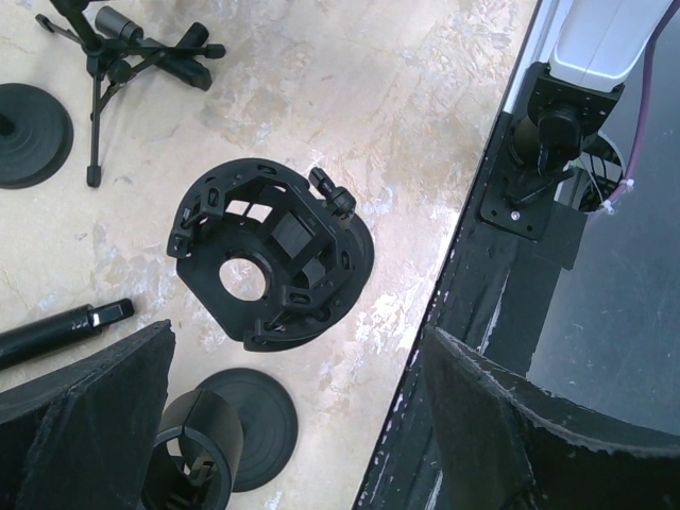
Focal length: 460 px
how far left-right is the shock mount at (269, 255) relative to the hand
Report lengths in inches. Number only. Use signs: + is right.
-0.9
What's the camera's distance to the shock mount at (269, 255)? Report lengths in inches. Number only.
10.7
